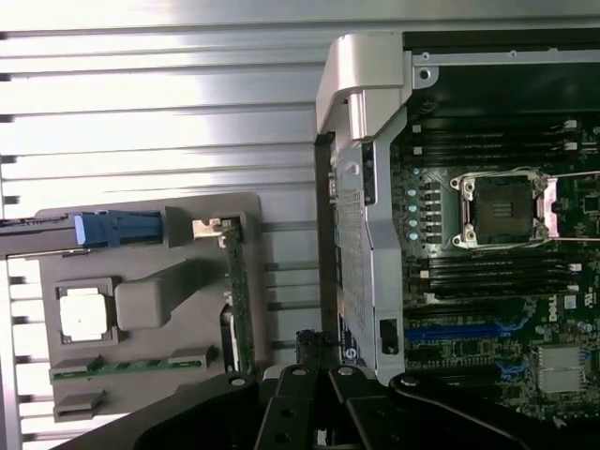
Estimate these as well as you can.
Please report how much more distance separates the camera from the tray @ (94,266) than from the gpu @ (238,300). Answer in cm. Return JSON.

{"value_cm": 5.7}

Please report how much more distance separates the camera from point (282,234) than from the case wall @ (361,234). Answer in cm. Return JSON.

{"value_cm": 14.5}

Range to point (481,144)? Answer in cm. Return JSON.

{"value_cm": 35.3}

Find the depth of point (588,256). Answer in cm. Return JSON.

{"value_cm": 36.2}

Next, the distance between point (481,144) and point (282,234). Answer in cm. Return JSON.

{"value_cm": 21.1}

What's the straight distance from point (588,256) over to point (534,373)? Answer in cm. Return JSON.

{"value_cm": 12.8}

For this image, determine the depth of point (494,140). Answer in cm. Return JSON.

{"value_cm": 35.3}

